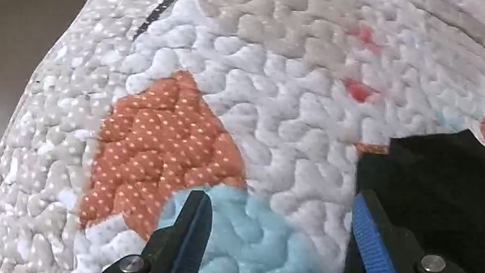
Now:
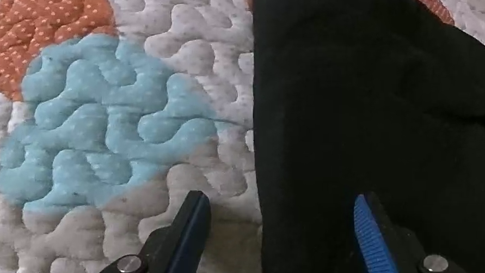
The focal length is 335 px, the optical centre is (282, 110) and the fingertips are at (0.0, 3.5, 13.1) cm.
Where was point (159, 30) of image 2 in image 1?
[284, 188]
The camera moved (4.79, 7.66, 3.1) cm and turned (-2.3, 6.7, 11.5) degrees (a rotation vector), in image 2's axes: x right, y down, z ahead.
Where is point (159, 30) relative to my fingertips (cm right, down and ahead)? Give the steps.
Match in image 1: (284, 188)
Lens distortion: large, but it mostly cancels out here
With the camera's turn undone = (284, 188) rotated by (2.3, -6.7, -11.5) degrees = (259, 176)
Disparity in y = 176 − 30 = 146 px
Pixels from centre = 176 − 110 = 66 px
Depth = (focal length × move down − pixels from centre × move ahead) ÷ disparity = (335 × 7.66 − 66 × 3.1) ÷ 146 = (2566.1 − 204.6) ÷ 146 = 2361.5 ÷ 146 = 16.2 cm
Right of the camera ≈ -6.4 cm
Down from the camera ≈ -4.2 cm
Offset = (right, down, depth) − fingertips = (-6.4, -4.2, 16.2) − (0.0, 3.5, 13.1) = (-6.4, -7.7, 3.1) cm
If I closed now, would that point be between the fingertips? no
